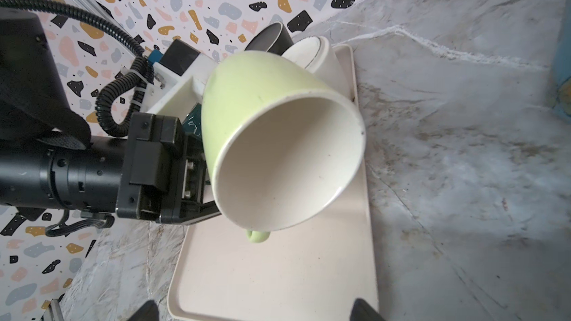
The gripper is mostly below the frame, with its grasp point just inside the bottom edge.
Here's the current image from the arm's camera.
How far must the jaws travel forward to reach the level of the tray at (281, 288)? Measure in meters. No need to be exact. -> 0.10 meters
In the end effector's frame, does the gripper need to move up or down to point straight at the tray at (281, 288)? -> down
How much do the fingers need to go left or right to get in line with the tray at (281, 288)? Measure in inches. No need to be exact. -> right by 1 inch
